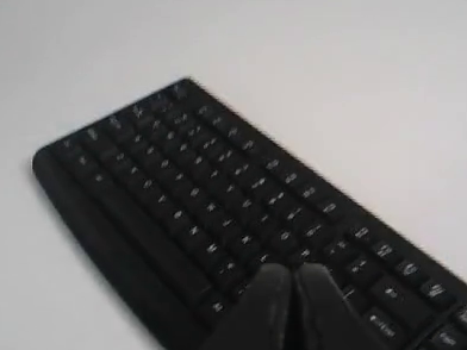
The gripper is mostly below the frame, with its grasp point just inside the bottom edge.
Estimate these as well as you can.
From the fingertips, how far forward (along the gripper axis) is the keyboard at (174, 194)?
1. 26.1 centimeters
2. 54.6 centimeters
1.
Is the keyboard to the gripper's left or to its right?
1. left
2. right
1.
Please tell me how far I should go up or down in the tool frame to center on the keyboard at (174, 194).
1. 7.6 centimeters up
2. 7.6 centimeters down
2.
